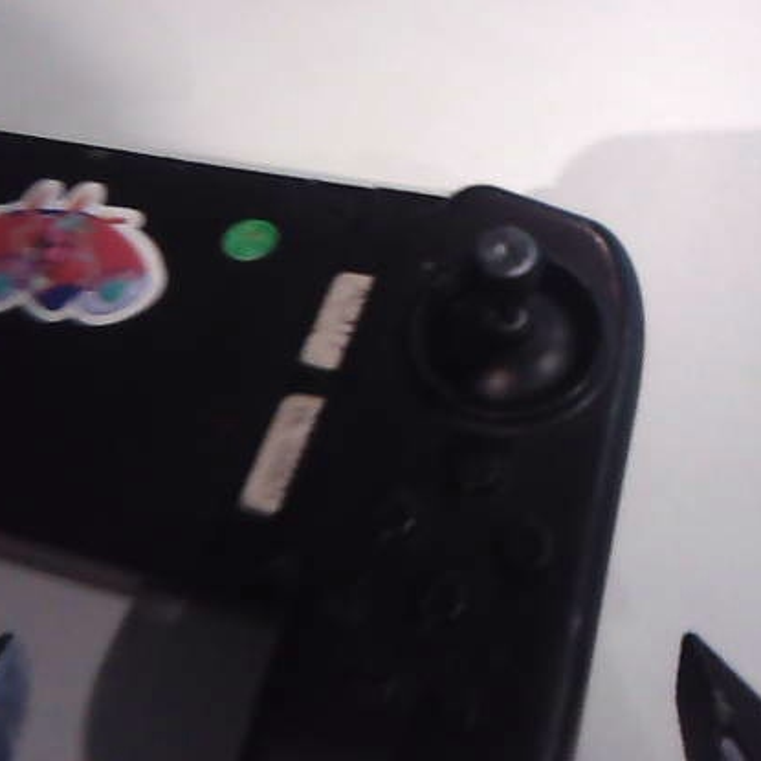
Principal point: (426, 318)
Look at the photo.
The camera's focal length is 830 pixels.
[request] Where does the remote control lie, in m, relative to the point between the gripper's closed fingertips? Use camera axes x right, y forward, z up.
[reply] (-0.005, 0.032, 0.024)
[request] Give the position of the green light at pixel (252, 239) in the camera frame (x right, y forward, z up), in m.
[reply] (-0.032, 0.152, 0.014)
